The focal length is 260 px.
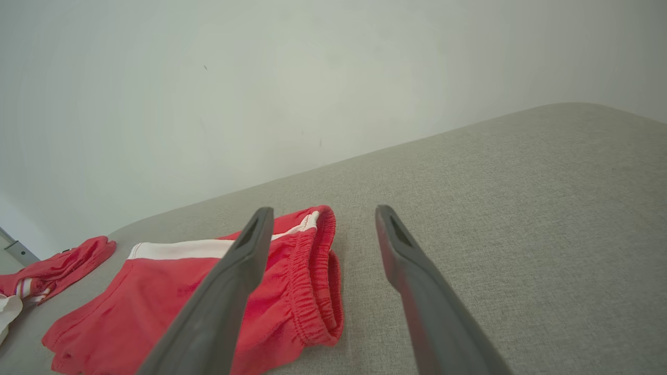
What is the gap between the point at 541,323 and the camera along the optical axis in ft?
0.497

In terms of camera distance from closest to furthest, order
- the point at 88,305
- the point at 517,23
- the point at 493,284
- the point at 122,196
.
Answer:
the point at 493,284 < the point at 88,305 < the point at 517,23 < the point at 122,196

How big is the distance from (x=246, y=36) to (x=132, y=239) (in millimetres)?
478

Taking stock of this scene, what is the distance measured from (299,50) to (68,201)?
92.3 centimetres

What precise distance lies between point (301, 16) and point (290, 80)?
125mm

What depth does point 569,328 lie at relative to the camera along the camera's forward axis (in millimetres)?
144

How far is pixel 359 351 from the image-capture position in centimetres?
17.5

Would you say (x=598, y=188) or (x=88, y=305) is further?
(x=88, y=305)

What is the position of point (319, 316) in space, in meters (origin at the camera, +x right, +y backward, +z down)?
(-0.010, -0.164, 0.072)

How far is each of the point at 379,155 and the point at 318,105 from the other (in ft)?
0.796

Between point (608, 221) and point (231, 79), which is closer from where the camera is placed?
point (608, 221)

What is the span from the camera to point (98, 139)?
68.4 centimetres

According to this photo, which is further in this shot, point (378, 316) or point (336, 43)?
point (336, 43)

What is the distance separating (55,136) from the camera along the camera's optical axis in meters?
0.693

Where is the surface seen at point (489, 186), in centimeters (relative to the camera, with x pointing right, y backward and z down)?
(16.3, -26.5, -2.2)

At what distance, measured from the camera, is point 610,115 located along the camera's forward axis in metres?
0.324

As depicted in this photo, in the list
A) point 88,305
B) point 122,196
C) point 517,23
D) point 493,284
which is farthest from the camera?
point 122,196

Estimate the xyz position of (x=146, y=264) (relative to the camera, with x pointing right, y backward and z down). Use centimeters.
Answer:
(-24.0, -31.6, 7.3)

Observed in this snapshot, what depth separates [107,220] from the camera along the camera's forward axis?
83.0cm

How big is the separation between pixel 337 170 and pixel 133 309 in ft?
1.062

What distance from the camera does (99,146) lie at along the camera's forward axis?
69.4cm

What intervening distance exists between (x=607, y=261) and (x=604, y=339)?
6.0 cm

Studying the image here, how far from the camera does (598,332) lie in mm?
137
